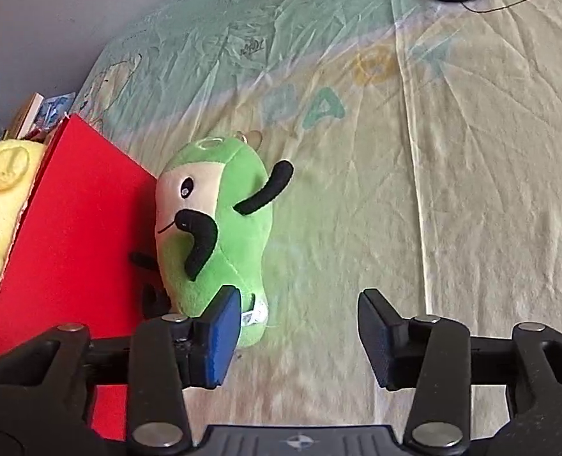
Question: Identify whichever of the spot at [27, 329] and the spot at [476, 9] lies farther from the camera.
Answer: spot at [476, 9]

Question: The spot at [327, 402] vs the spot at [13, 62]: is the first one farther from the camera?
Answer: nope

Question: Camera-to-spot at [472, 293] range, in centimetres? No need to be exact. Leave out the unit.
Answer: 22

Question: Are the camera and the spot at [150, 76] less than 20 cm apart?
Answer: nope

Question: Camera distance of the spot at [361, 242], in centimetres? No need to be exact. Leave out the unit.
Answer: 27

